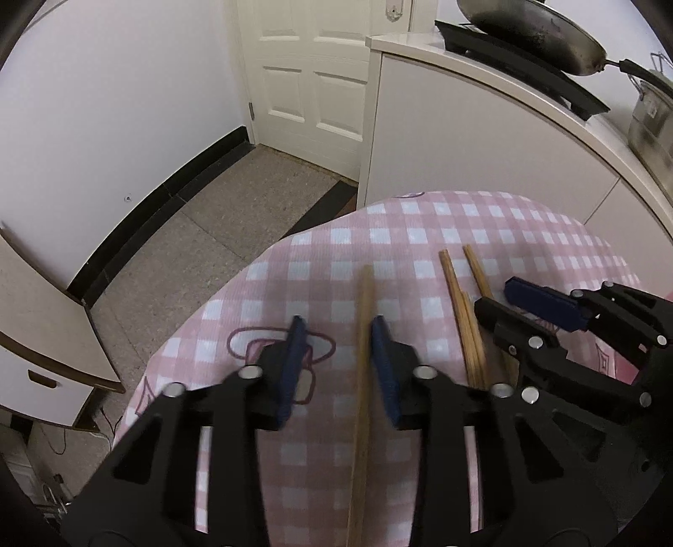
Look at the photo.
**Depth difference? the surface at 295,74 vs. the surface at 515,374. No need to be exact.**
Approximately 78 cm.

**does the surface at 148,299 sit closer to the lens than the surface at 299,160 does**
Yes.

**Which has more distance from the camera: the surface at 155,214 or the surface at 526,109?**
The surface at 155,214.

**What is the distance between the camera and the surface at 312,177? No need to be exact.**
Approximately 121 cm.

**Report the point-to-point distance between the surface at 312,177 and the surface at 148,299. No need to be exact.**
Approximately 94 cm.

